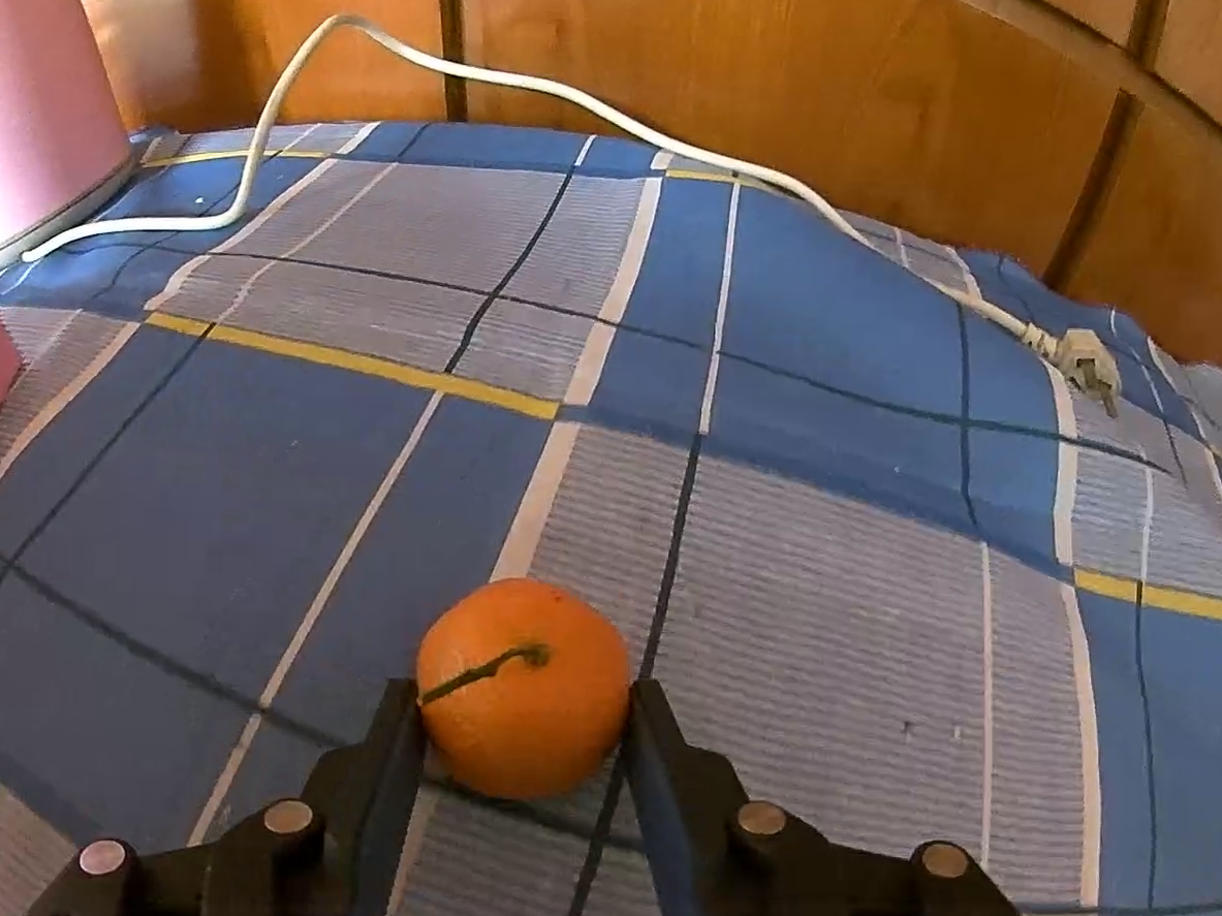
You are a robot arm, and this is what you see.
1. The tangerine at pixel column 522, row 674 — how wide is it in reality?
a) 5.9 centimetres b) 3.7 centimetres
b
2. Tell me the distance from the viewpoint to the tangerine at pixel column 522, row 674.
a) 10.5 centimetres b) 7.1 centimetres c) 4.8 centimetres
a
